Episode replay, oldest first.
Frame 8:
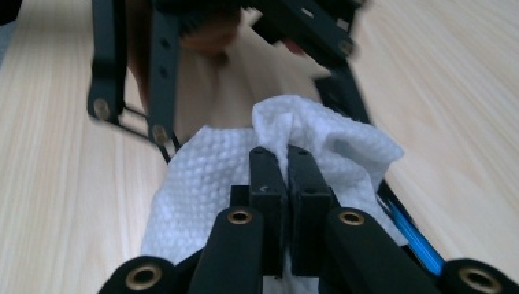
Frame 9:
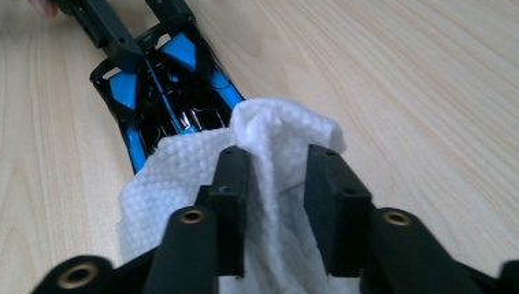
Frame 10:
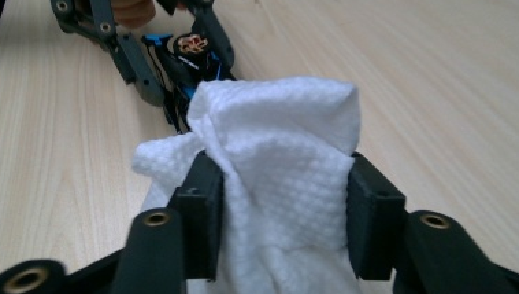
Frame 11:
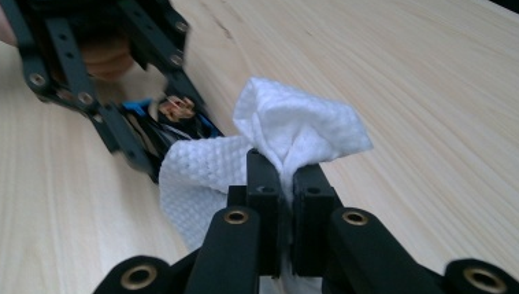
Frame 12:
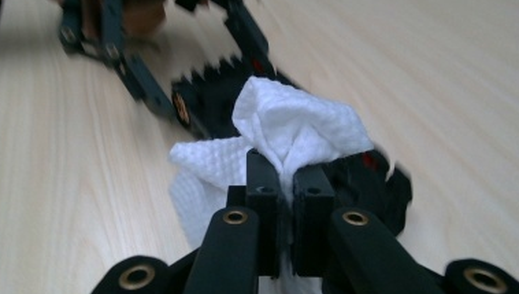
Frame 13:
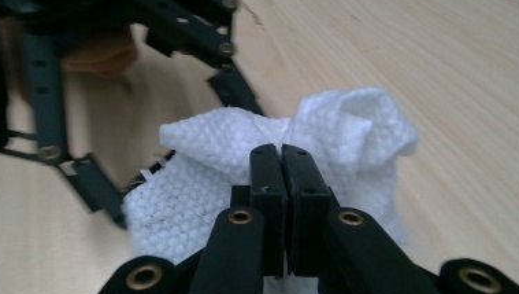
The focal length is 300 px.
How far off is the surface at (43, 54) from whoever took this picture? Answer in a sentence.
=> From where the picture was taken, the surface at (43, 54) is about 112mm away.
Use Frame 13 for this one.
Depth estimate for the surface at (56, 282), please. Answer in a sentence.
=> From the look of it, the surface at (56, 282) is 131mm from the camera.
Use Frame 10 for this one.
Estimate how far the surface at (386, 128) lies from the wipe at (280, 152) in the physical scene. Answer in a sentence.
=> From the wipe at (280, 152) to the surface at (386, 128) it is 149mm.
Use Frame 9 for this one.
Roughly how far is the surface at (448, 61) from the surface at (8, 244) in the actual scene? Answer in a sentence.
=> The surface at (8, 244) lies at a distance from the surface at (448, 61) of about 271mm.
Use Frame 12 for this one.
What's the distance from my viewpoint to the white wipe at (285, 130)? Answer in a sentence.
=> Along the camera's viewing axis, the white wipe at (285, 130) is 95mm out.
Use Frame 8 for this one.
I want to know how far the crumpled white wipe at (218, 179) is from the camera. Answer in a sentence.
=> Relative to the camera, the crumpled white wipe at (218, 179) sits at a depth of 94mm.
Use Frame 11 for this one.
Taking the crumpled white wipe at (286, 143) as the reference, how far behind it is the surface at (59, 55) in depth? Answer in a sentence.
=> The additional distance from the camera to the surface at (59, 55), beyond the crumpled white wipe at (286, 143), is 54mm.
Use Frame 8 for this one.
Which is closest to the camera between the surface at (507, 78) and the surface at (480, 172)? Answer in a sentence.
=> Of the surface at (507, 78) and the surface at (480, 172), nearest the camera position is the surface at (480, 172).
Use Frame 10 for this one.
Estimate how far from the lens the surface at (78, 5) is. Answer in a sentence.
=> From where the picture was taken, the surface at (78, 5) is about 160mm away.
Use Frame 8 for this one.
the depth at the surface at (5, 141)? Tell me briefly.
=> The surface at (5, 141) appears at a camera distance of 164mm.
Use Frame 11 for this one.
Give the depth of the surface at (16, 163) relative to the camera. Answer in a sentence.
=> Looking through the camera, the surface at (16, 163) is about 203mm away.
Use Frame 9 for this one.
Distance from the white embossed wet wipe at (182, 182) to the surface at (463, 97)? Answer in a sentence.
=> The surface at (463, 97) and the white embossed wet wipe at (182, 182) sit about 166mm from each other.
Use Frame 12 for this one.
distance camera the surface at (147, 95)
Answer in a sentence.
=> The camera sees the surface at (147, 95) at a depth of 167mm.
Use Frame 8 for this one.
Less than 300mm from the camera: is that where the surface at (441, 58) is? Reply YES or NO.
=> YES
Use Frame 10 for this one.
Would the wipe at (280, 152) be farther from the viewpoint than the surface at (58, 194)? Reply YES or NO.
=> NO
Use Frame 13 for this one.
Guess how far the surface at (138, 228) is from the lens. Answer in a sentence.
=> The camera's distance to the surface at (138, 228) comes out to 95mm.
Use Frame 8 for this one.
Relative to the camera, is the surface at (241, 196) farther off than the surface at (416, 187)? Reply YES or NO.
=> NO
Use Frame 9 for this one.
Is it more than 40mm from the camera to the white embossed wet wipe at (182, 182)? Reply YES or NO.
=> YES
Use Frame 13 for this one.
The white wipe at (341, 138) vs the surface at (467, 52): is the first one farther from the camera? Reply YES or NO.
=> NO
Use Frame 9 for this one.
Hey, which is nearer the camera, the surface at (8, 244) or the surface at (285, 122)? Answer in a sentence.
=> Measured from the camera, the closer of the surface at (8, 244) and the surface at (285, 122) is the surface at (285, 122).
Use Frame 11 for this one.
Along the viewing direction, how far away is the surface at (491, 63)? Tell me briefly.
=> From the lens, the surface at (491, 63) is about 299mm away.
